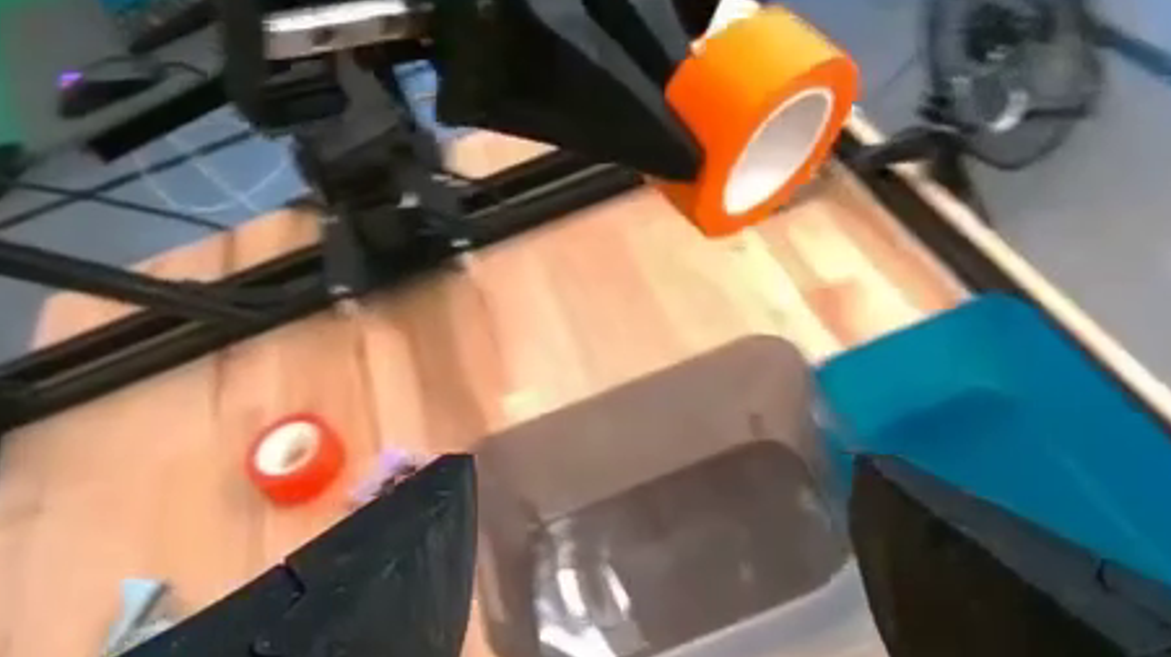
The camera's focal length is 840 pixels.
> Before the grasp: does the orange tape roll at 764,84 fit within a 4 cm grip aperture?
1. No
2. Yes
1
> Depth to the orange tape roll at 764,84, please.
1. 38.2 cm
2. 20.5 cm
2
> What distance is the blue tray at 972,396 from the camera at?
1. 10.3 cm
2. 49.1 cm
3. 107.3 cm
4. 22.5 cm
2
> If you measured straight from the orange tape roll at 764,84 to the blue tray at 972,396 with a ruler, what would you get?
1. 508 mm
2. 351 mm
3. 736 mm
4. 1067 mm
2
